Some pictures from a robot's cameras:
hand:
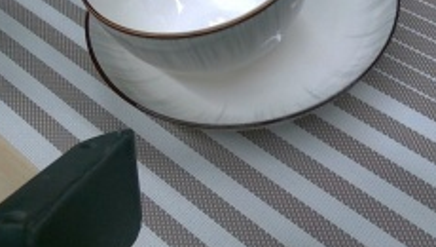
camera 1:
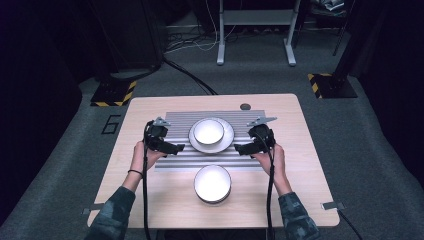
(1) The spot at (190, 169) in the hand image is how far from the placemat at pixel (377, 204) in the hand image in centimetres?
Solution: 10.0
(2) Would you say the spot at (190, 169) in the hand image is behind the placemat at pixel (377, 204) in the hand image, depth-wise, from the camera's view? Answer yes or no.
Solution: yes
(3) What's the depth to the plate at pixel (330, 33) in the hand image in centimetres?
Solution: 24.4
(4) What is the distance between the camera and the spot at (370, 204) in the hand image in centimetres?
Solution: 19.8
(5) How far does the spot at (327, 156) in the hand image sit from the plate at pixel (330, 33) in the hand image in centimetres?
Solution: 7.9
